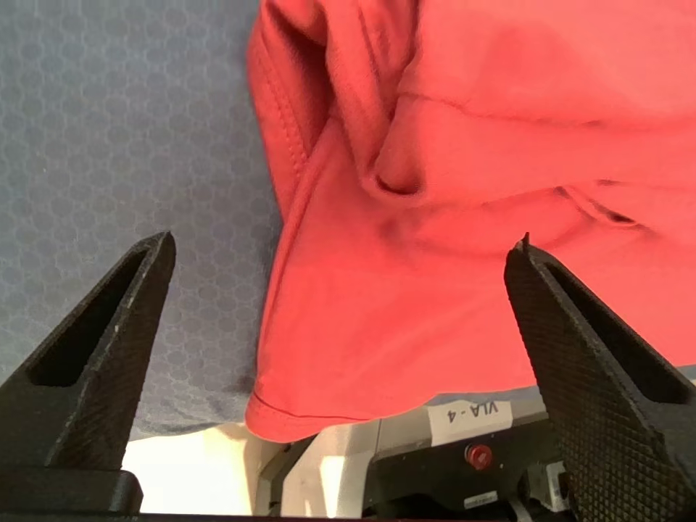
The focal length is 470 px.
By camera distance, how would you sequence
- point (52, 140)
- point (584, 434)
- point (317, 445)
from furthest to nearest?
point (317, 445) > point (52, 140) > point (584, 434)

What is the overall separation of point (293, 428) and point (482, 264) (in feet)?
0.30

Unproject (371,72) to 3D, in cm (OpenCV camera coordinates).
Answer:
(0.7, -5.7, 14.5)

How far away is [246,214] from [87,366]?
0.299ft

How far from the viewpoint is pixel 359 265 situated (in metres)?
0.16

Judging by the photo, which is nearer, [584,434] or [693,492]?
[693,492]

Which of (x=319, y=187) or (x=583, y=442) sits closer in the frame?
(x=583, y=442)

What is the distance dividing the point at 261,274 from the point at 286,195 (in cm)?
2.9

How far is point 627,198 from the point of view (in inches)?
7.10

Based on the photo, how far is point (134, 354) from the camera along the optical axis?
9.5cm

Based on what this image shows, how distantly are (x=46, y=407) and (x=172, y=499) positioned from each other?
678mm

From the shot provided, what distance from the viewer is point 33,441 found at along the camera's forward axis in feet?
0.21

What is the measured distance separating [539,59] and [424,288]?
7.8cm

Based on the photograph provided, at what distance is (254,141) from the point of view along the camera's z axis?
0.16 meters

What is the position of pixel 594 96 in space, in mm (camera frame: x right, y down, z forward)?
(73, -49, 151)

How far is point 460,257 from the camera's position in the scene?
0.561 feet

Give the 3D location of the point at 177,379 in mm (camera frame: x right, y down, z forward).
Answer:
(-64, 45, 174)

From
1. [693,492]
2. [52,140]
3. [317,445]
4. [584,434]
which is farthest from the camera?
[317,445]

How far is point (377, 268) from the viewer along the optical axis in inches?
6.47

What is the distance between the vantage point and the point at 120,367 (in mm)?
88

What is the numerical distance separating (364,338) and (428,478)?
1.385 ft

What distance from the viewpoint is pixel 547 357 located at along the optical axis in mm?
103
